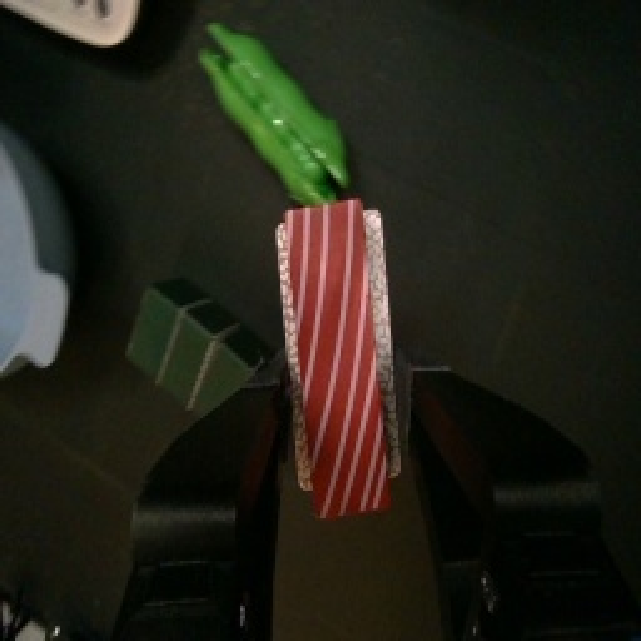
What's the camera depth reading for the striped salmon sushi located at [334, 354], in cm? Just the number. 11.6
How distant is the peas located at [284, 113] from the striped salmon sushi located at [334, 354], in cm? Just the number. 11.5
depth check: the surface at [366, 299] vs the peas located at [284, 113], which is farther peas located at [284, 113]
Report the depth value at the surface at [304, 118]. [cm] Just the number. 19.3
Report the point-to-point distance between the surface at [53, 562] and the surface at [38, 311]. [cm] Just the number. 15.3
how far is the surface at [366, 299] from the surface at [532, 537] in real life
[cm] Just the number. 6.1
